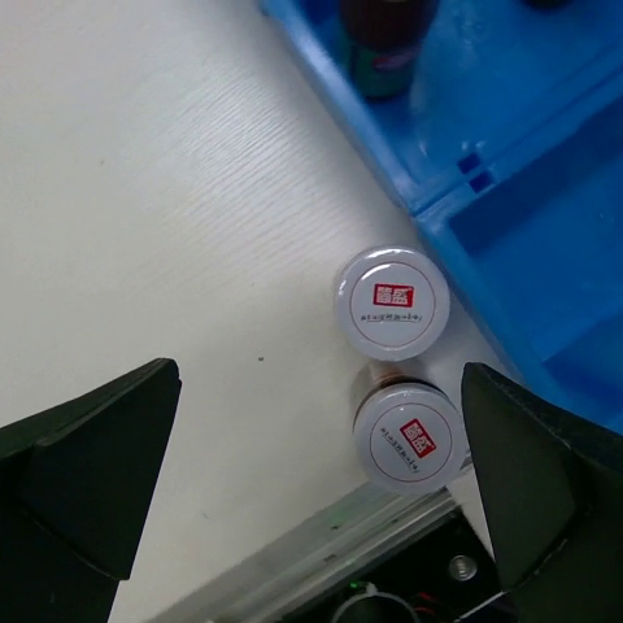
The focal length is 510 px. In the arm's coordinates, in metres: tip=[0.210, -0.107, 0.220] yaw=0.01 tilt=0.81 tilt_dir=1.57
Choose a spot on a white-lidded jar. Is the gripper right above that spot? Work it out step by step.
White-lidded jar: at (392, 291)
Where the gripper would land: (327, 319)
Offset right in the image ≈ 0.034 m
Offset up in the image ≈ 0.022 m
Image right, in the arm's axes = (cos(yaw), sin(yaw)) = (cos(0.01), sin(0.01)) = (1.000, 0.010)
Image up, in the arm's axes = (-sin(yaw), cos(yaw)) = (-0.010, 1.000)
Move = offset right * image right + offset up * image up = 0.034 * (1.000, 0.010) + 0.022 * (-0.010, 1.000) = (0.034, 0.022) m
New position = tip + move = (0.210, -0.107) + (0.034, 0.022) = (0.244, -0.085) m
Length of the move = sqrt(0.034^2 + 0.022^2) = 0.040 m
Lined up (within 0.02 m)? 0.040 >= 0.02, so no
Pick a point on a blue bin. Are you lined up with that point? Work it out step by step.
Blue bin: at (569, 152)
Where the gripper would land: (327, 319)
Offset right in the image ≈ 0.164 m
Offset up in the image ≈ 0.114 m
Image right, in the arm's axes = (cos(yaw), sin(yaw)) = (cos(0.01), sin(0.01)) = (1.000, 0.010)
Image up, in the arm's axes = (-sin(yaw), cos(yaw)) = (-0.010, 1.000)
Move = offset right * image right + offset up * image up = 0.164 * (1.000, 0.010) + 0.114 * (-0.010, 1.000) = (0.163, 0.116) m
New position = tip + move = (0.210, -0.107) + (0.163, 0.116) = (0.373, 0.009) m
Length of the move = sqrt(0.163^2 + 0.116^2) = 0.200 m
Lined up (within 0.02 m)? 0.200 >= 0.02, so no
